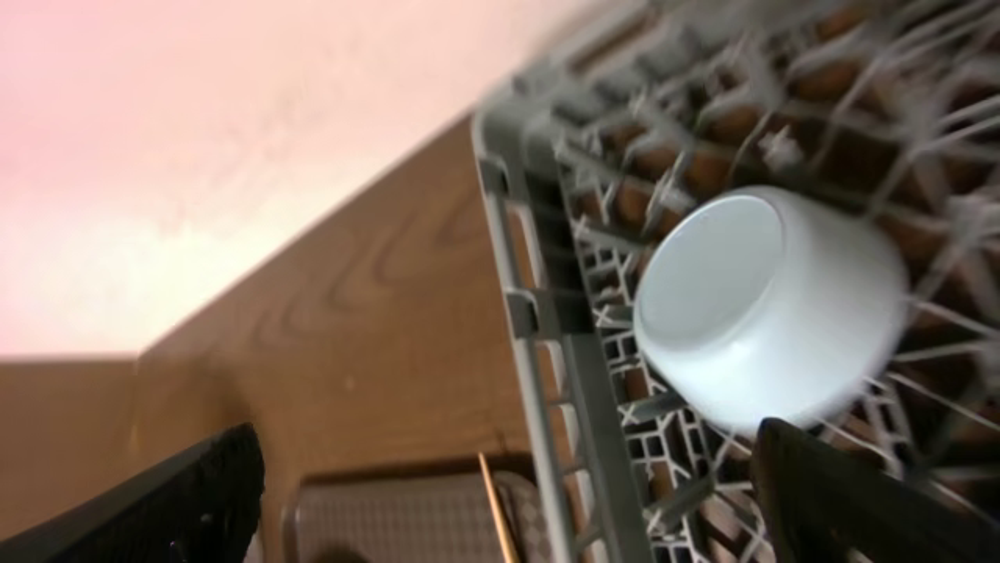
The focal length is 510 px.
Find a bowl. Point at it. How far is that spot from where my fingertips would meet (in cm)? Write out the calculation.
Where the fingertips would meet: at (494, 465), depth ≈ 9.5 cm
Bowl: at (769, 313), depth ≈ 20.2 cm
Ahead = object depth − fingertip depth = 20.2 − 9.5 = 10.7 cm
Right of the fingertips ≈ 11.0 cm
Down from the fingertips ≈ -2.1 cm
Distance = √(ahead² + right² + down²) = √(10.7² + 11.0² + (-2.1)²) = 15.5 cm
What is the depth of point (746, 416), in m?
0.222
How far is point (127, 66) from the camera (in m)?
0.356
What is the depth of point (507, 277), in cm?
31.4
